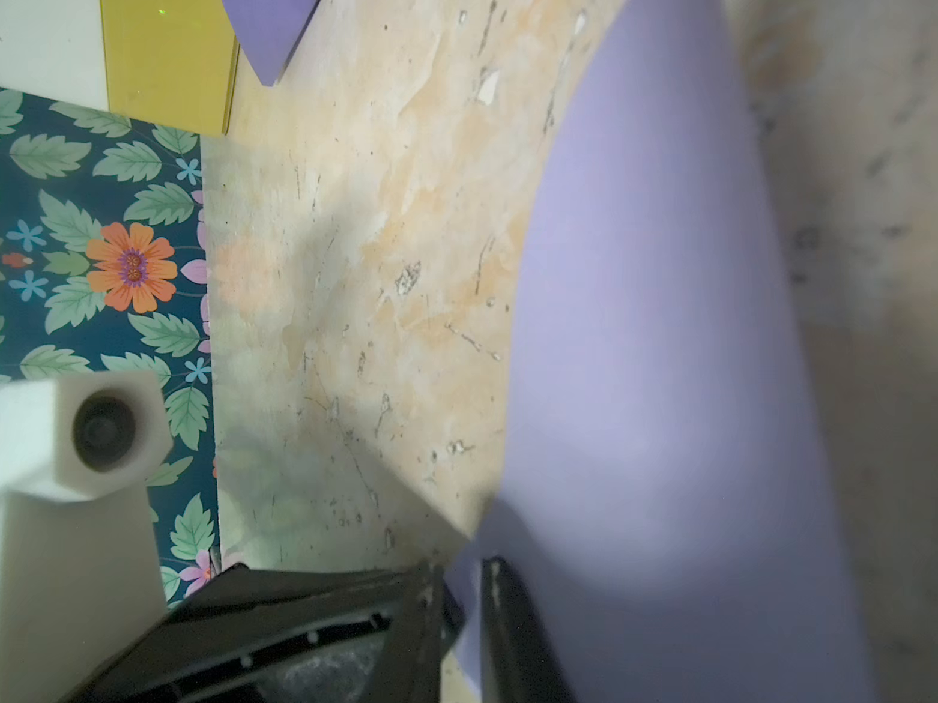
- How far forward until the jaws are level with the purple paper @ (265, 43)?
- approximately 17.2 centimetres
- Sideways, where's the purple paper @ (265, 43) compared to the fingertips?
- 9.1 centimetres left
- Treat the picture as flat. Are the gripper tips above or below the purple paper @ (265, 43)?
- below
